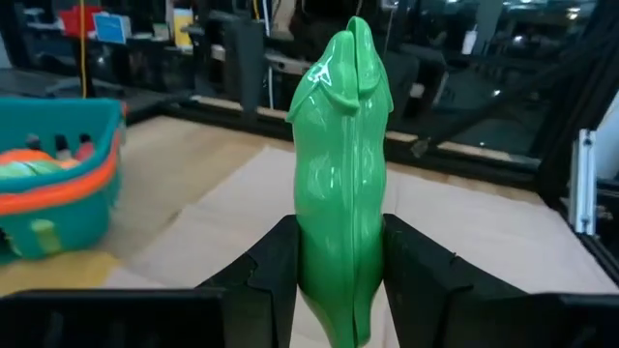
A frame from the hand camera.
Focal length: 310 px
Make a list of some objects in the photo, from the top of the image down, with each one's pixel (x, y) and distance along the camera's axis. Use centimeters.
- yellow container: [183, 17], 186.4 cm
- red bin: [71, 18], 192.7 cm
- blue box: [109, 28], 183.1 cm
- teal plastic basket: [20, 119], 36.7 cm
- teal plastic basket: [79, 224], 26.9 cm
- yellow cloth: [85, 269], 26.6 cm

